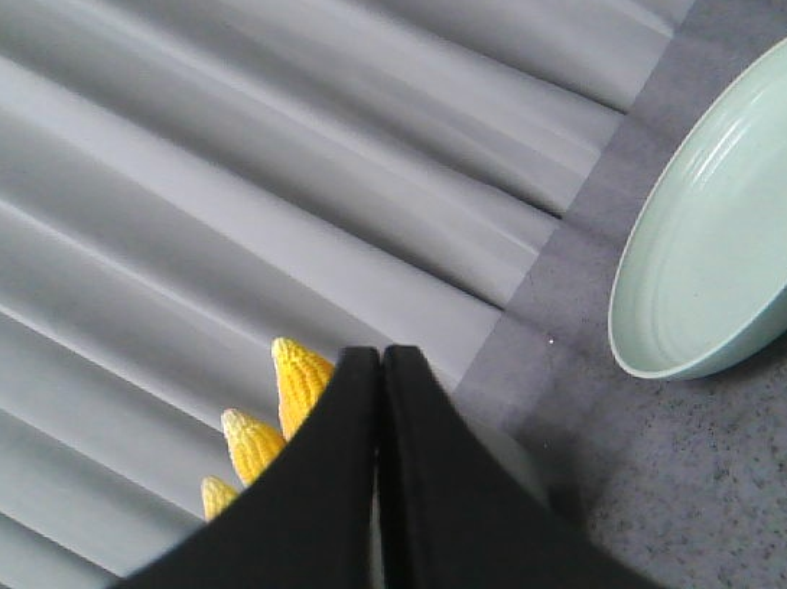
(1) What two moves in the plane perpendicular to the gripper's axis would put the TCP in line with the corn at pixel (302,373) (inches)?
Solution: 1.9 in left, 7.5 in down
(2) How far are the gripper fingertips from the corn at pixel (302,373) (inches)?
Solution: 14.2 in
